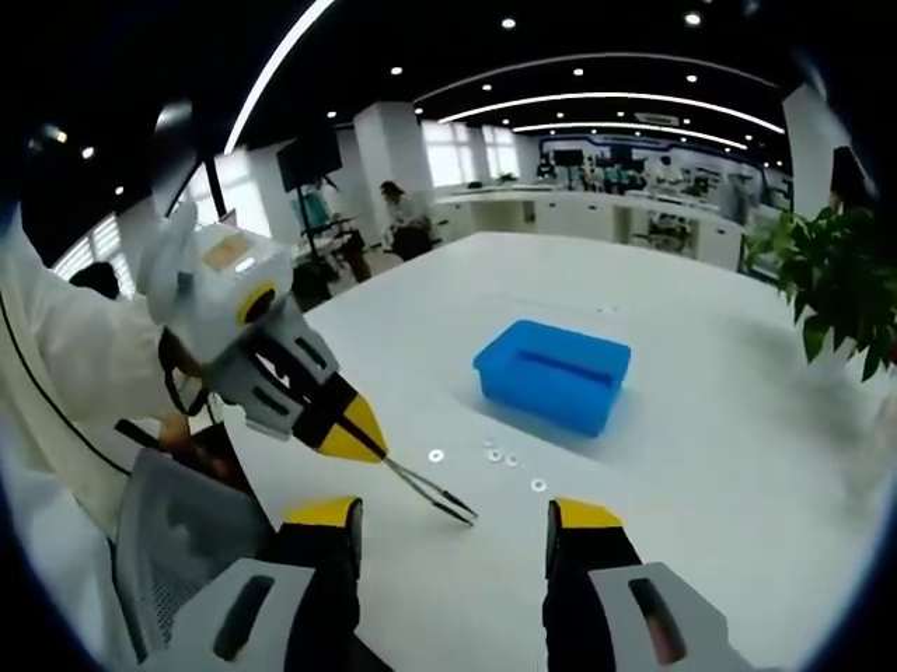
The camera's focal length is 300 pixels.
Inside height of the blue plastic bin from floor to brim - 4.7 cm
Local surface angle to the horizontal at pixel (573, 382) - 1 degree
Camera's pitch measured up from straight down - 60 degrees
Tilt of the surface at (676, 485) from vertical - 90 degrees
